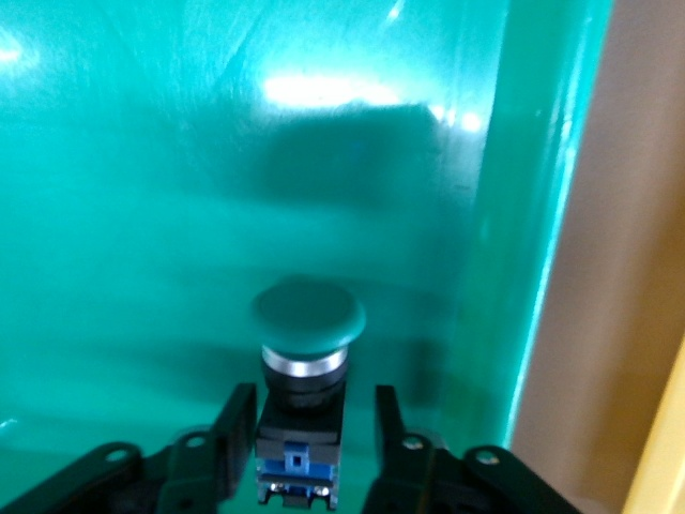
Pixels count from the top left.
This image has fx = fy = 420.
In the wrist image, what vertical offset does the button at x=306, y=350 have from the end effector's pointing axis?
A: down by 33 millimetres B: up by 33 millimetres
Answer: B
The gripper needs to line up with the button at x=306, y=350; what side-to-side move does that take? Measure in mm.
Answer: left by 2 millimetres
